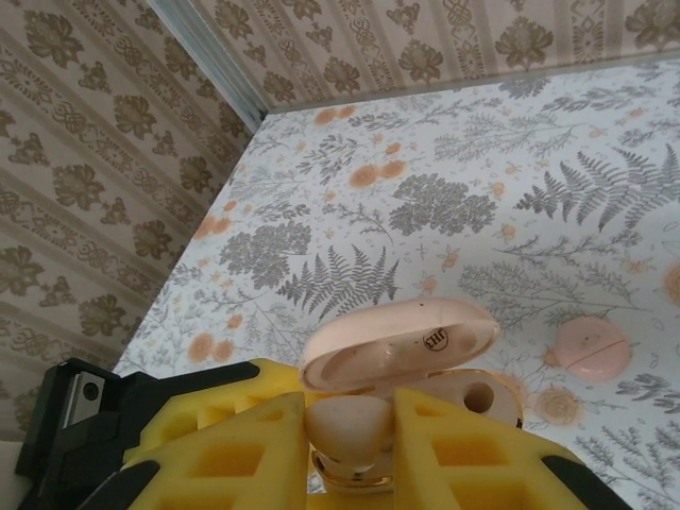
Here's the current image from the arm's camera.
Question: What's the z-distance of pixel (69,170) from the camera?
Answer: roughly 58.0 centimeters

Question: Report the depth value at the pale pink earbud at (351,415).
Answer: roughly 8.4 centimeters

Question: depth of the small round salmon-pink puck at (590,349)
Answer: roughly 30.6 centimeters

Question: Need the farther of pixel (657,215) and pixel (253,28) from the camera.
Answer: pixel (253,28)

